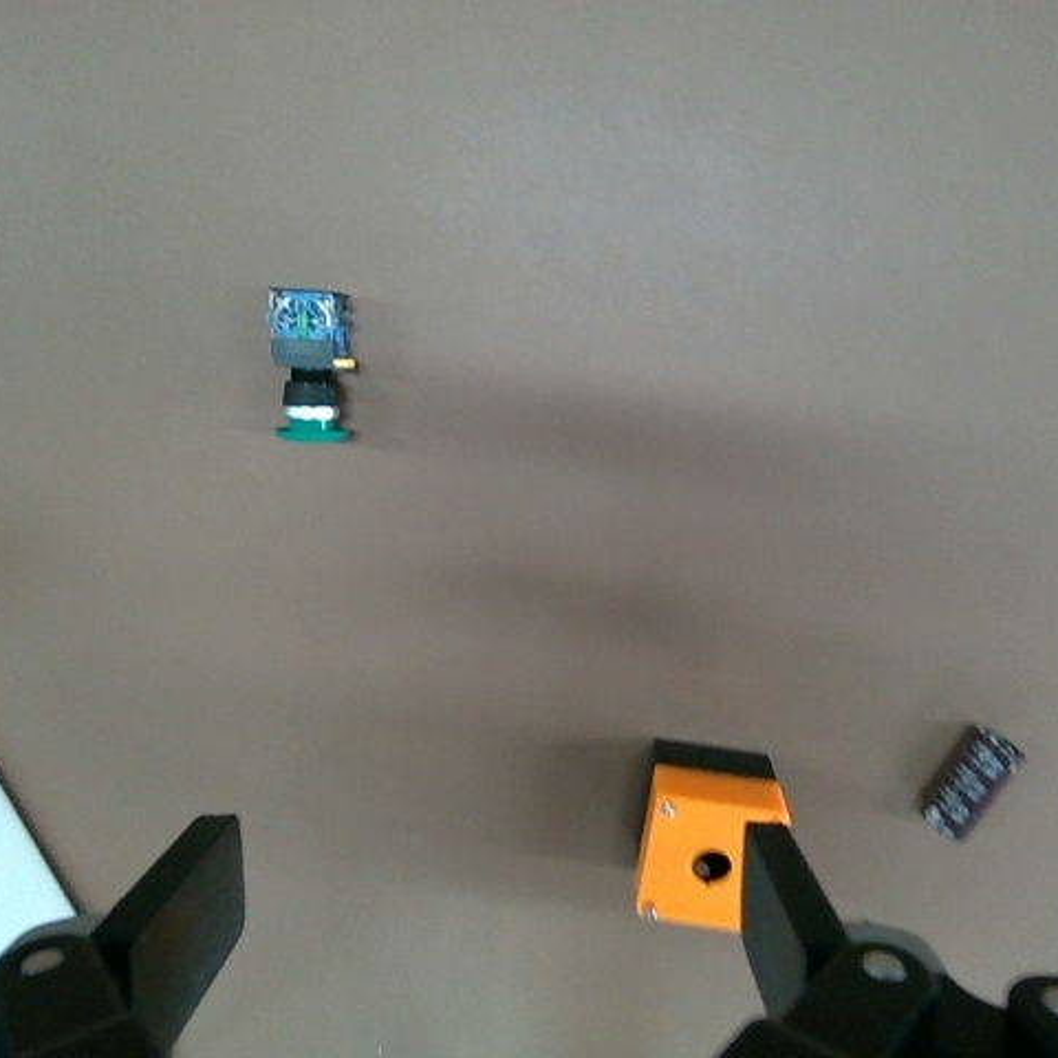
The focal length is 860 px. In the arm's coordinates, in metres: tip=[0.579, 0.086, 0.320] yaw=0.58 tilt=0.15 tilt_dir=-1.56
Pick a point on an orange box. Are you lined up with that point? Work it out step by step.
Orange box: pixel (710, 792)
Spot straight below the gripper: (578, 499)
Gap right in the picture ≈ 0.073 m
Gap up in the picture ≈ -0.154 m
Picture right, in the arm's axes = (cos(yaw), sin(yaw)) = (cos(0.58), sin(0.58)) = (0.836, 0.548)
Picture up, in the arm's axes = (-sin(yaw), cos(yaw)) = (-0.548, 0.836)
Move = gap right * picture right + gap up * picture up = 0.073 * (0.836, 0.548) + (-0.154) * (-0.548, 0.836) = (0.145, -0.089) m
Goal = tip + move = (0.579, 0.086) + (0.145, -0.089) = (0.724, -0.003) m
Distance to move = sqrt(0.145^2 + (-0.089)^2) = 0.170 m
Lined up (within 0.02 m)? 0.170 >= 0.02, so no
